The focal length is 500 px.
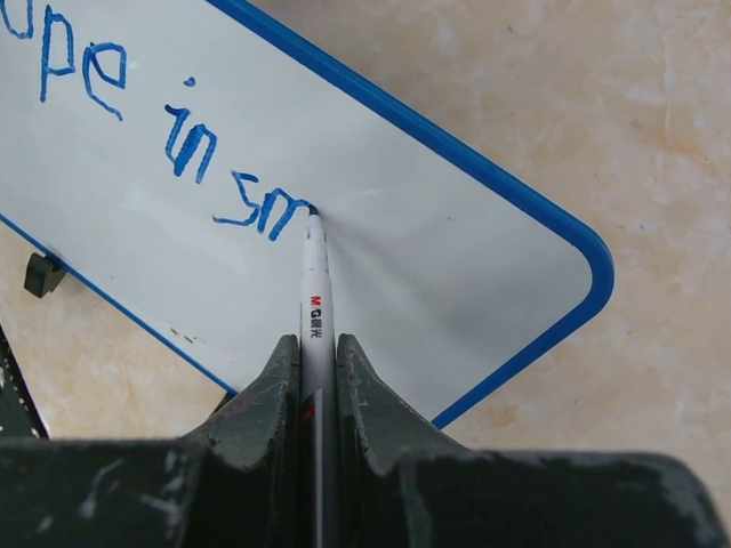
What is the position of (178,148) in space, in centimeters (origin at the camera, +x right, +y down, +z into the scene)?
(-7.6, -5.1, 19.7)

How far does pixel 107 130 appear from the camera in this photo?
0.209 metres

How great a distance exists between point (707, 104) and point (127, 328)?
1.325 feet

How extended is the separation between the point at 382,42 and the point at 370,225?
0.206 m

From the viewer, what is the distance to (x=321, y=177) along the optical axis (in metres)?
0.174

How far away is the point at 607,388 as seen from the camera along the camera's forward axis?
314 millimetres

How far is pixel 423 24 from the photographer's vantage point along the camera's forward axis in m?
0.330

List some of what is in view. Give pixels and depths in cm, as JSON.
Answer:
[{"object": "white marker", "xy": [316, 287], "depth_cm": 14.8}]

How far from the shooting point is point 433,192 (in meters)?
0.158

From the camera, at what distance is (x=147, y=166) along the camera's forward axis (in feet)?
0.692

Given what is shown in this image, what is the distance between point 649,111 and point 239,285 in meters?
0.281

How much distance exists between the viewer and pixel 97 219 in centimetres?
25.3

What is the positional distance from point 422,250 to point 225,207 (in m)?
0.086

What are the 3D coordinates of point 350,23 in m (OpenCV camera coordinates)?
(-0.011, -0.168, 0.331)

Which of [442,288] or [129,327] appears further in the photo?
[129,327]

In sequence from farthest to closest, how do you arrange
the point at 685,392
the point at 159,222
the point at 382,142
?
the point at 685,392 → the point at 159,222 → the point at 382,142

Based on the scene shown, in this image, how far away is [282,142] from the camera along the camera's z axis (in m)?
0.172

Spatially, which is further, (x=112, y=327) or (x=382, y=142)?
(x=112, y=327)
